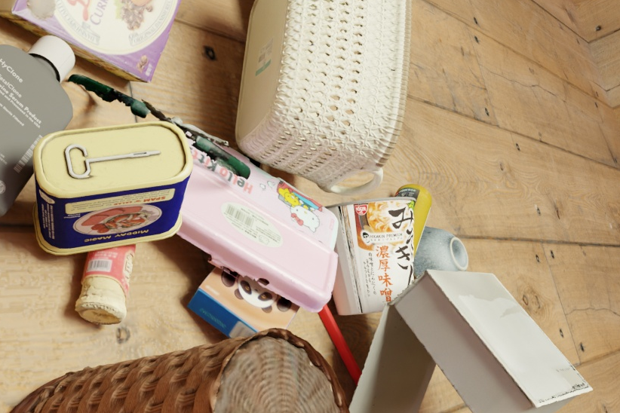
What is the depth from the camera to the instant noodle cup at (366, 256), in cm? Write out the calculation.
Edge pixels: (371, 199), (371, 313)
Real size across the view ~ 13.1 cm
Apparent size = 313 - 199 = 114 px
Focal length ~ 690 px
Depth = focal length * real size / apparent size = 690 * 13.1 / 114 = 79.3 cm
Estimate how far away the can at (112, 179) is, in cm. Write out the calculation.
Edge pixels: (33, 165), (193, 165)
Real size across the view ~ 12.0 cm
Apparent size = 193 - 33 = 160 px
Depth = focal length * real size / apparent size = 690 * 12.0 / 160 = 51.8 cm
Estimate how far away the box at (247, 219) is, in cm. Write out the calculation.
Edge pixels: (186, 188), (336, 261)
Real size across the view ~ 16.3 cm
Apparent size = sqrt((336 - 186)**2 + (261 - 188)**2) = 167 px
Depth = focal length * real size / apparent size = 690 * 16.3 / 167 = 67.3 cm
